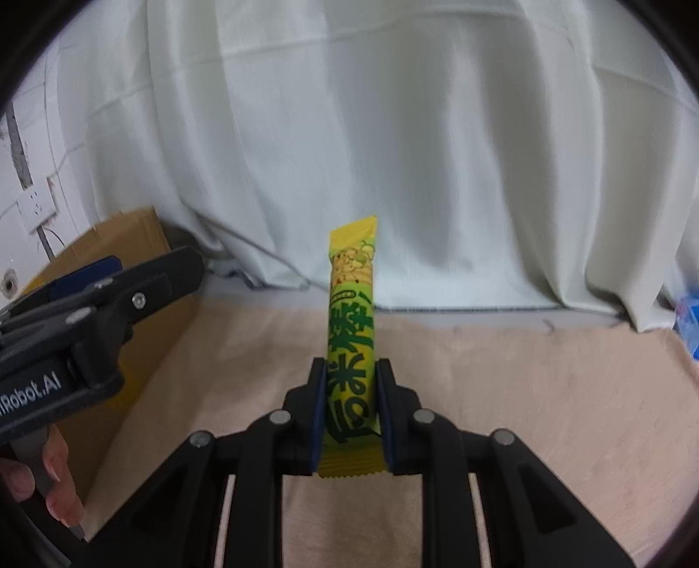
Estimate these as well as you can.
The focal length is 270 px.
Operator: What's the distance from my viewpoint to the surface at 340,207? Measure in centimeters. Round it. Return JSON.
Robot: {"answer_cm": 29}
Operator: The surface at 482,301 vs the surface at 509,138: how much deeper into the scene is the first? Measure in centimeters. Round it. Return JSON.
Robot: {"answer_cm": 11}
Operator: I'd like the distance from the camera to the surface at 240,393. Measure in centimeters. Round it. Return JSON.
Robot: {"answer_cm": 22}
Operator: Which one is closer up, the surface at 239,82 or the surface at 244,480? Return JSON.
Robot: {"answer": "surface at 244,480"}
